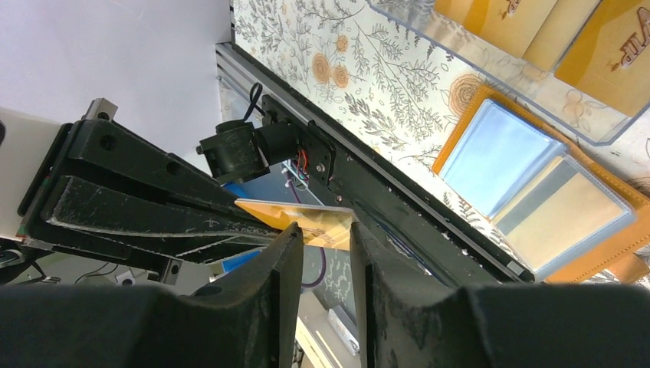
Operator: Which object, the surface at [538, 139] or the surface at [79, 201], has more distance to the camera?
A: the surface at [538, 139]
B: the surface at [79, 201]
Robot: A
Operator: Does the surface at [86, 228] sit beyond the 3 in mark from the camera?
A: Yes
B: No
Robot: A
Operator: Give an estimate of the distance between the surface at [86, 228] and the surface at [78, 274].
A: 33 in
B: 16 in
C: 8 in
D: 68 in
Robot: A
